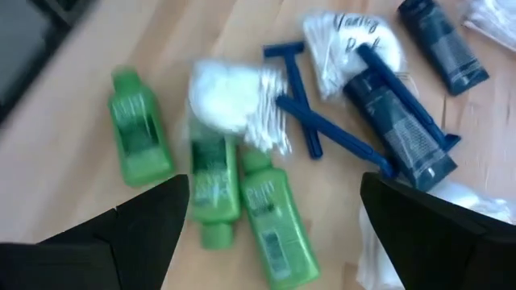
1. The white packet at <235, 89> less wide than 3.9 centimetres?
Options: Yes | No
No
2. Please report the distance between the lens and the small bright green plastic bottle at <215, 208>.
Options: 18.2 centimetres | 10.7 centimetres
18.2 centimetres
